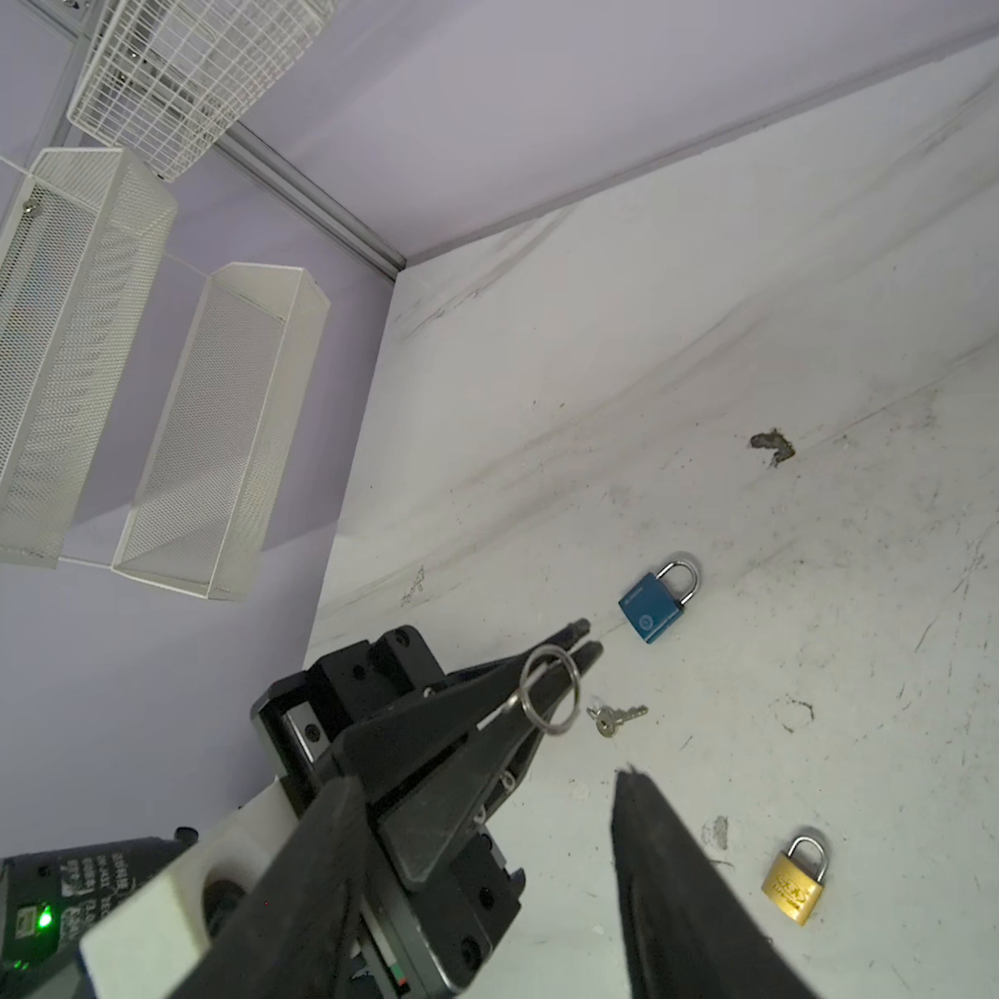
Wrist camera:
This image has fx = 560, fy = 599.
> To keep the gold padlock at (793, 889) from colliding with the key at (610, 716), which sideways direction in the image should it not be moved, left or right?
left
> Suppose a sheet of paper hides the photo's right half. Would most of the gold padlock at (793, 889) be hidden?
yes
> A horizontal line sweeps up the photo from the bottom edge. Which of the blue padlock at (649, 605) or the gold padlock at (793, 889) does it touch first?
the gold padlock
